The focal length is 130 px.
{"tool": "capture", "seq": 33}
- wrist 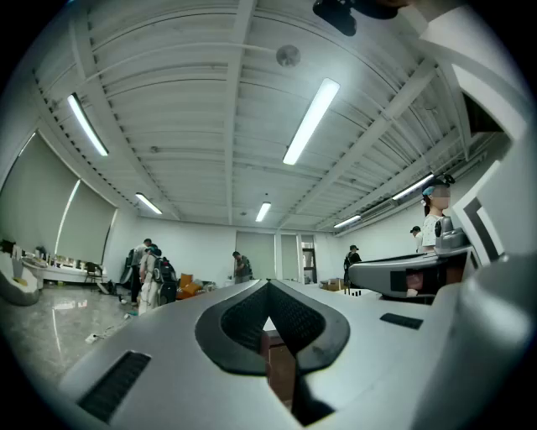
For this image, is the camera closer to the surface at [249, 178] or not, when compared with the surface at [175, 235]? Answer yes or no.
Yes

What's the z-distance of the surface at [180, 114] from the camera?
About 1.17 meters

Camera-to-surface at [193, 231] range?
About 4.19 meters

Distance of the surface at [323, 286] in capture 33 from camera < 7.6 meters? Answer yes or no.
Yes

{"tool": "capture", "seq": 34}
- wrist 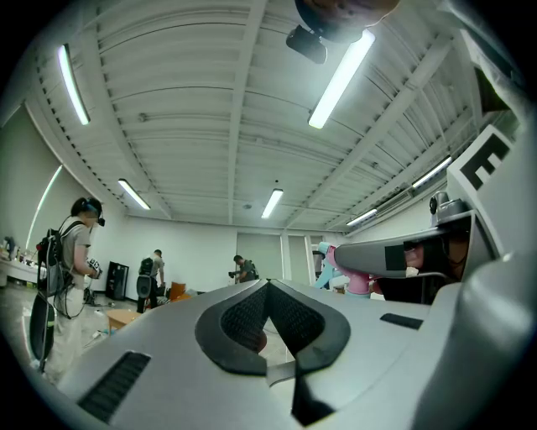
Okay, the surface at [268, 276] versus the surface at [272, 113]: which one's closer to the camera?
The surface at [272, 113]

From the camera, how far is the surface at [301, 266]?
About 4.22 meters

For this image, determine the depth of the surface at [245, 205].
About 2.64 meters

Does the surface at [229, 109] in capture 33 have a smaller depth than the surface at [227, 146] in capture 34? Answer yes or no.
Yes

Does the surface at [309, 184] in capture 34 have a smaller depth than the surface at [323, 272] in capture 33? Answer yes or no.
Yes

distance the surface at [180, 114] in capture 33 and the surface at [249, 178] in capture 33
About 1.64 meters

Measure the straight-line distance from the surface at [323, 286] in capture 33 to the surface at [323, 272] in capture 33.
About 0.76 meters

